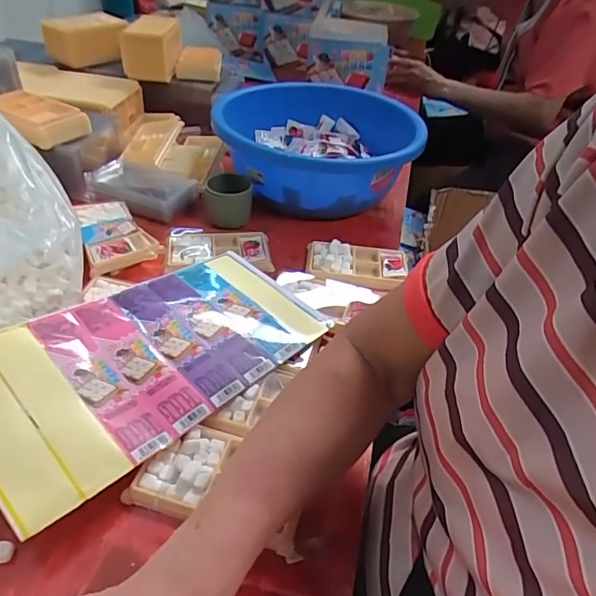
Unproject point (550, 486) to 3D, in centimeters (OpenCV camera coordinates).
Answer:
(11.6, 8.7, 21.9)

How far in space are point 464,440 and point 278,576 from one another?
7.11 inches

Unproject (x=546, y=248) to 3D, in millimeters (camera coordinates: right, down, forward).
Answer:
(128, -26, 243)

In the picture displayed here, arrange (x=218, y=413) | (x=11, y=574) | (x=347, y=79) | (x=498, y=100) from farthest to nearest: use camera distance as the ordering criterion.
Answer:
(x=498, y=100), (x=347, y=79), (x=218, y=413), (x=11, y=574)

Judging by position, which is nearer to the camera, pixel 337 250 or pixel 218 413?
pixel 218 413

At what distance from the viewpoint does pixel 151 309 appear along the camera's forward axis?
48.7 centimetres

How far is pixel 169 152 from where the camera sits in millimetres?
755

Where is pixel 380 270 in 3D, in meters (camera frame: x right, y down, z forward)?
(0.108, -0.036, 0.621)

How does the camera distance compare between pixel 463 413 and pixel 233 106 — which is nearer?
pixel 463 413

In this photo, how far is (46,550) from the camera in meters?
0.348

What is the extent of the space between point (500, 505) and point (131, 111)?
0.908 metres

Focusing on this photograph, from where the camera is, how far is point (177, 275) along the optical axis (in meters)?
0.537

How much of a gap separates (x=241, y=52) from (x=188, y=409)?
1142 mm

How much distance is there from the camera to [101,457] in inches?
14.40

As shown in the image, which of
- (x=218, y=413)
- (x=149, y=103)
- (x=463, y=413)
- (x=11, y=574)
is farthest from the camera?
(x=149, y=103)

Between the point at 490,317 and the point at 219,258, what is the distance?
37.7cm

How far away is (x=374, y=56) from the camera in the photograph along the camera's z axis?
3.465 ft

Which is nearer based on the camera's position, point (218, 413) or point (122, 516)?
point (122, 516)

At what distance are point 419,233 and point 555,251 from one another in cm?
81.4

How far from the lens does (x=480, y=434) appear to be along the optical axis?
254 millimetres

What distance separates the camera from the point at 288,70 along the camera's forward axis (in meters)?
1.280

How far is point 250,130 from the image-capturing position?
2.681 ft

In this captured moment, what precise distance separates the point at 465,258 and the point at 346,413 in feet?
0.413
